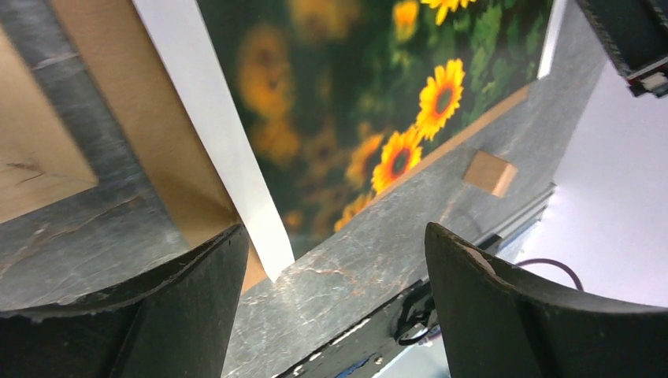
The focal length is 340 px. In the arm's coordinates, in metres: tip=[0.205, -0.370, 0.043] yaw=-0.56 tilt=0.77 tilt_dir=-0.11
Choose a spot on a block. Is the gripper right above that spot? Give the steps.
Block: at (490, 173)
Going straight down, the gripper lands at: (291, 200)
Error right in the image ≈ 0.187 m
Error up in the image ≈ -0.050 m, ignoring height (the point only appears above the landing spot because of the viewpoint)
Image right, in the arm's axes = (cos(yaw), sin(yaw)) = (cos(-0.56), sin(-0.56)) = (0.847, -0.531)
Image up, in the arm's axes = (-sin(yaw), cos(yaw)) = (0.531, 0.847)
Move = error right * image right + error up * image up = 0.187 * (0.847, -0.531) + (-0.050) * (0.531, 0.847) = (0.132, -0.142) m
New position = tip + move = (0.205, -0.370) + (0.132, -0.142) = (0.337, -0.512) m
Distance to move = sqrt(0.132^2 + (-0.142)^2) = 0.194 m
Lined up (within 0.02 m)? 0.194 >= 0.02, so no
